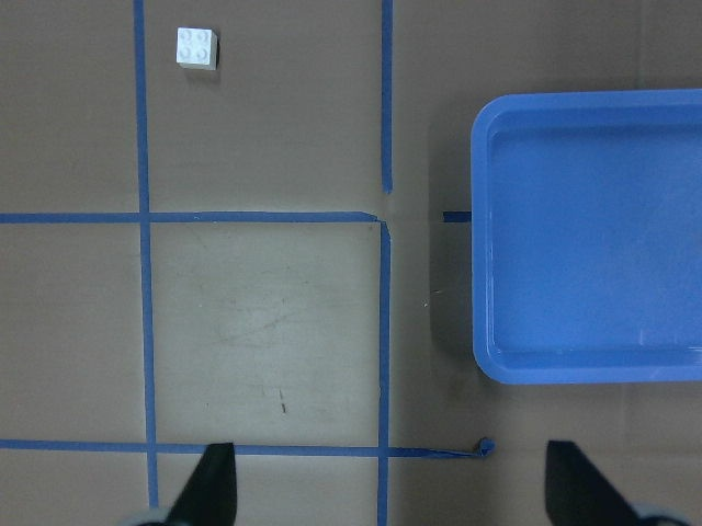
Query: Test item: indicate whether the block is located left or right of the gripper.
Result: Left
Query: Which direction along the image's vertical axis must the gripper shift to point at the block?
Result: Up
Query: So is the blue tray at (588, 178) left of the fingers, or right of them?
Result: Right
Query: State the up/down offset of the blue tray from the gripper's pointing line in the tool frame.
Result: Up by 103mm
